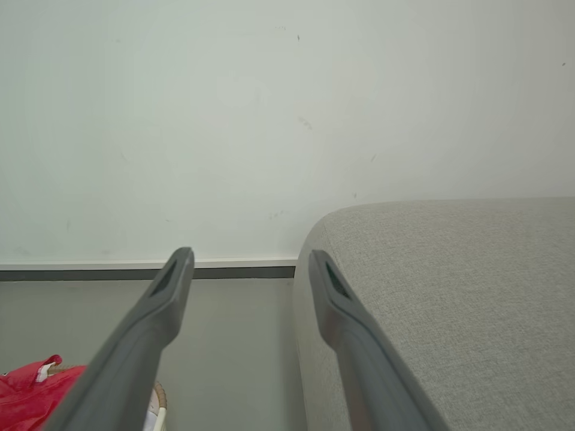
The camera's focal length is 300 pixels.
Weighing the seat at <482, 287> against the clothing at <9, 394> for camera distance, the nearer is the seat.
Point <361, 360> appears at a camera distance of 7 cm.
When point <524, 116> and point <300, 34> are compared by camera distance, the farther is point <524, 116>.
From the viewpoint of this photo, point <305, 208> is 76 cm away.
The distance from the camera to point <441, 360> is 23 cm.
